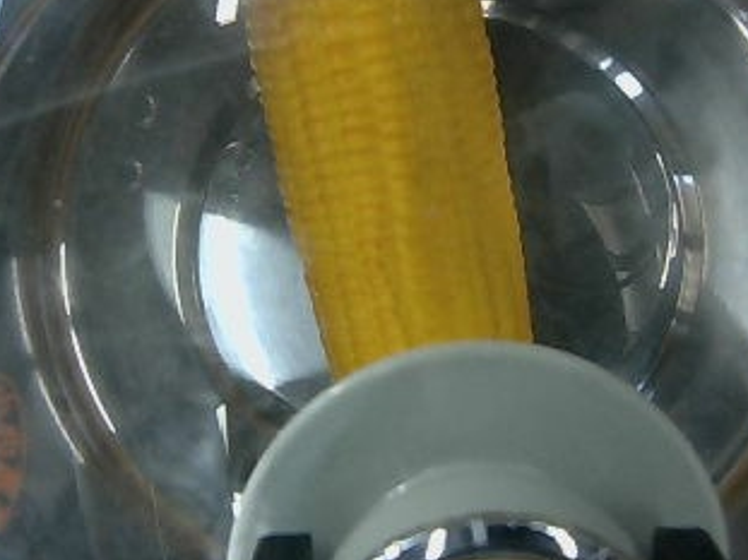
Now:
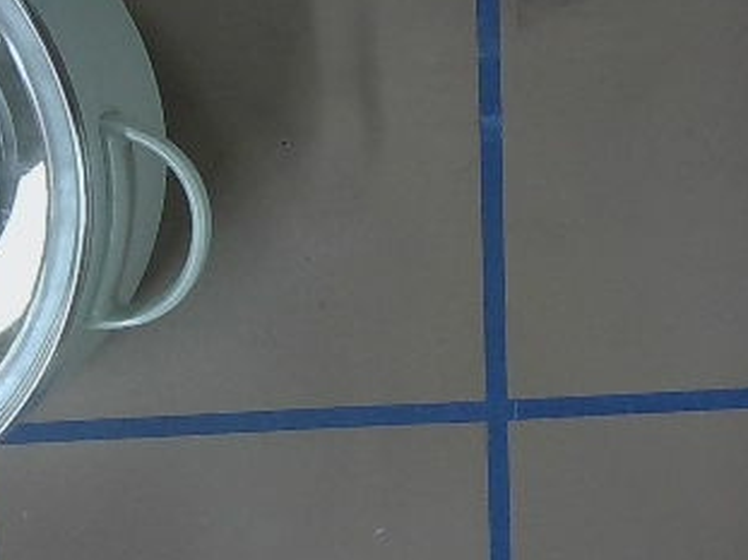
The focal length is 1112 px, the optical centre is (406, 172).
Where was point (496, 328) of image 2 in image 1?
out of view
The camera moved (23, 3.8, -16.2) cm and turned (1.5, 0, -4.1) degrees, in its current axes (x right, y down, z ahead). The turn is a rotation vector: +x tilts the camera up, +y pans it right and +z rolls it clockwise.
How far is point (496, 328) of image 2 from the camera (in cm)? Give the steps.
Same point in image 1: out of view, so can't triangulate
Estimated depth ~ 50.7 cm
